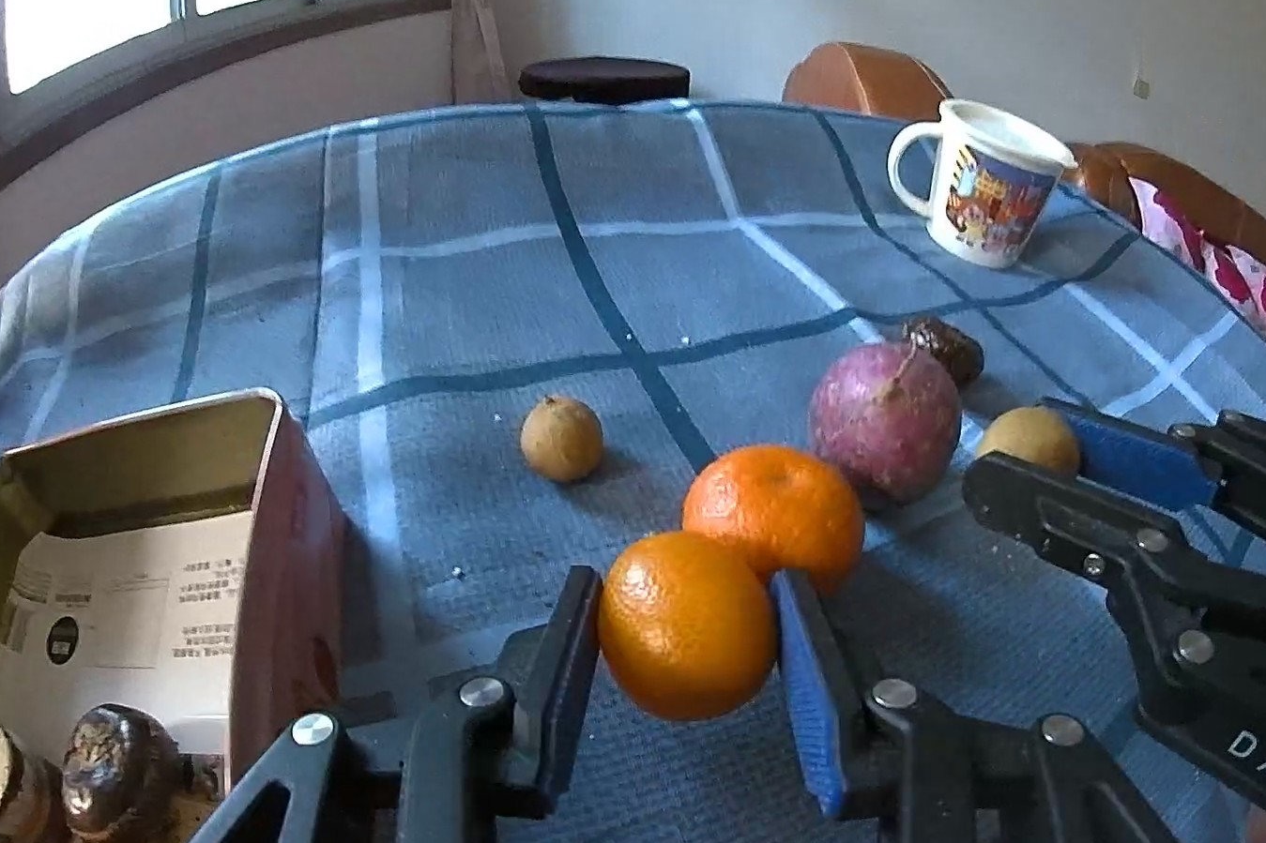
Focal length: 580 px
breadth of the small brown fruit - 2.6 centimeters.
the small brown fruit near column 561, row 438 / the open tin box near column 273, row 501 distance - 8.4 centimeters.
